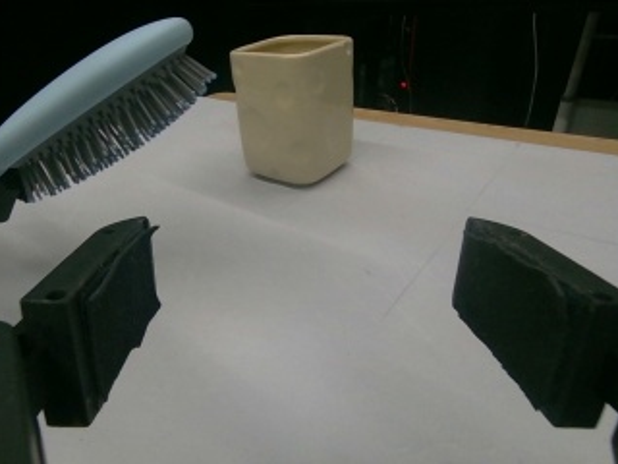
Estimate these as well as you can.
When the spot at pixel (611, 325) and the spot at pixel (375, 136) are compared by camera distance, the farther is the spot at pixel (375, 136).
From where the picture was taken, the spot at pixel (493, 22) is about 149.8 cm away.
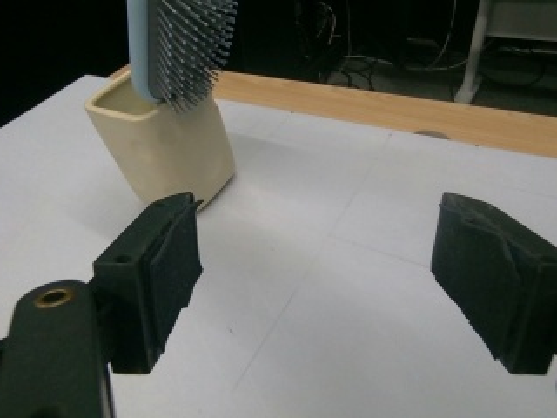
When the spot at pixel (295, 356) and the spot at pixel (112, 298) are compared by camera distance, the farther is the spot at pixel (295, 356).
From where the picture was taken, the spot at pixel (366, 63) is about 186.2 cm away.
